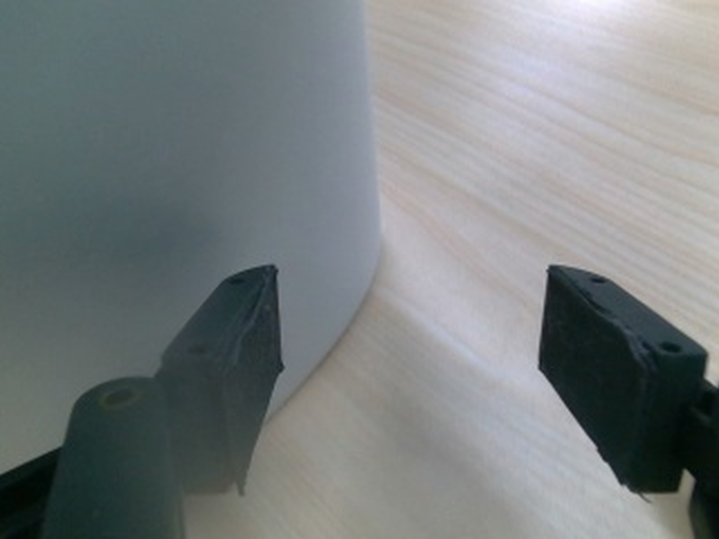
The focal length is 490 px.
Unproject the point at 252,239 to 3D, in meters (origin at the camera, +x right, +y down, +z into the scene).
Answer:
(-0.027, -0.008, 0.122)

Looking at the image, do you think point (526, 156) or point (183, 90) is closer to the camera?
point (183, 90)

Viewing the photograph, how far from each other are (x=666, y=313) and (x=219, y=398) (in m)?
0.172

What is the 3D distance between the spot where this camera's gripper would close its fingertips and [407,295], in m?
0.085

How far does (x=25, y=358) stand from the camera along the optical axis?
0.095 metres

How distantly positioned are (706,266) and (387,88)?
17.9cm

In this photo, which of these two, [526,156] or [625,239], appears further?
[526,156]

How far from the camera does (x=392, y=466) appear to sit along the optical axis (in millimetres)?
161

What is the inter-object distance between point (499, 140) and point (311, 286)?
0.138 m

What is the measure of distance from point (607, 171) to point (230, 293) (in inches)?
7.70

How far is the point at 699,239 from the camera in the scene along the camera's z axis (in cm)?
19.3

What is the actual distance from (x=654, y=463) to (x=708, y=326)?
13.0 centimetres

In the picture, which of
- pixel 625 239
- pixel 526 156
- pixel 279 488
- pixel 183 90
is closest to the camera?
pixel 183 90

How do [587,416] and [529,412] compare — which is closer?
[587,416]

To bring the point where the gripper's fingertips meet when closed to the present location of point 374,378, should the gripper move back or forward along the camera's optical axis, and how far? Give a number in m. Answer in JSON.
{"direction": "forward", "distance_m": 0.066}

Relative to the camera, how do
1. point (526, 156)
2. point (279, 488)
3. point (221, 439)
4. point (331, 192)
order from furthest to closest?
point (526, 156) → point (279, 488) → point (331, 192) → point (221, 439)

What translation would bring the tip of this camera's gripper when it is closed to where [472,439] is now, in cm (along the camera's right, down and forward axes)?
(2.7, 5.0, 5.0)

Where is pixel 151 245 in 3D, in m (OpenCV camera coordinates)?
(-0.043, -0.005, 0.102)

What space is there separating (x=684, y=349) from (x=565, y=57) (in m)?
0.250

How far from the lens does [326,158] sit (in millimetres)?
132

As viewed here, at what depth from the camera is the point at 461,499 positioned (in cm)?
15.2

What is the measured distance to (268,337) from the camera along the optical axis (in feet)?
0.296

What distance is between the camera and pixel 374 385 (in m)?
0.177

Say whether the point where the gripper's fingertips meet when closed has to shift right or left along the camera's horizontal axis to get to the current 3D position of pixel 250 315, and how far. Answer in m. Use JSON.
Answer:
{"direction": "left", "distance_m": 0.029}

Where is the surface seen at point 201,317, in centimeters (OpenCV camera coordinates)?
(-2.5, 0.8, 7.9)

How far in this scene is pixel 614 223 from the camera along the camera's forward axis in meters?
0.202

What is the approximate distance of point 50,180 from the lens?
82 millimetres
